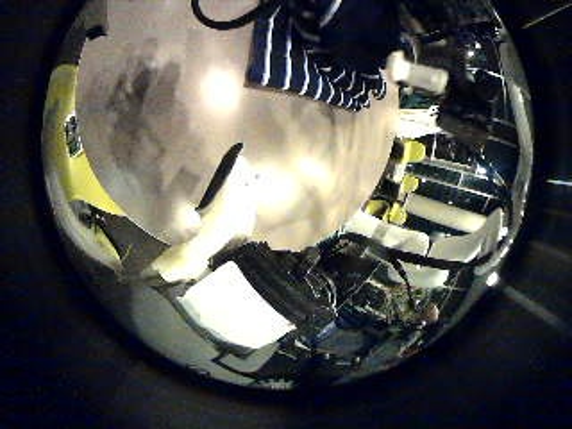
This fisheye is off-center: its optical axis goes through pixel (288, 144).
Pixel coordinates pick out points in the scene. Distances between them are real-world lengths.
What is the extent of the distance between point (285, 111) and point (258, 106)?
0.037 metres

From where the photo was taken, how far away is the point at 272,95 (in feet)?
0.526

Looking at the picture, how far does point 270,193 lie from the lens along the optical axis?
0.587ft

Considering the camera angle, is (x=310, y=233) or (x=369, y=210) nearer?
(x=310, y=233)

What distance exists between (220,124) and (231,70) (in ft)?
0.195

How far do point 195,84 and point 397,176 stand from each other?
167.44 inches

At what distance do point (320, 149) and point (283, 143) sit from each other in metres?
0.075

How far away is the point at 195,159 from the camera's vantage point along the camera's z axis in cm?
12.1

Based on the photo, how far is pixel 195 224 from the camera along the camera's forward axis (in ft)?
0.411

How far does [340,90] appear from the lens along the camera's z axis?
21.0cm

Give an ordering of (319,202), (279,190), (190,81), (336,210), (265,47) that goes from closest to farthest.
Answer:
(190,81) → (265,47) → (279,190) → (319,202) → (336,210)

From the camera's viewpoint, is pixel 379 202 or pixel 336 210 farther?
pixel 379 202

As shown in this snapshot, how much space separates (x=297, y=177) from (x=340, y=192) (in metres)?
0.141

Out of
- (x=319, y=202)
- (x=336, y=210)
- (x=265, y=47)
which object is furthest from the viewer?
(x=336, y=210)

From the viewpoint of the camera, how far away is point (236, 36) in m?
0.122

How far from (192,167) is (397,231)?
0.553 meters

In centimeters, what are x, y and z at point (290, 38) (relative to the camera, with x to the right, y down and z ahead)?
(0.3, -13.7, 14.5)

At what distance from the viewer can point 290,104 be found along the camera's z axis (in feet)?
0.579

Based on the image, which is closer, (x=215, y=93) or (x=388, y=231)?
(x=215, y=93)

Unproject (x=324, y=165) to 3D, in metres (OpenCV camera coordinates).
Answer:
(0.064, 0.036, 0.233)

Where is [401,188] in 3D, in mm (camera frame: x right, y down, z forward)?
(2683, 1040, 2506)

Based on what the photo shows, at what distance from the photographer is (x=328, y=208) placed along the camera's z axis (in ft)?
0.868

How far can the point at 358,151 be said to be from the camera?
0.301 metres
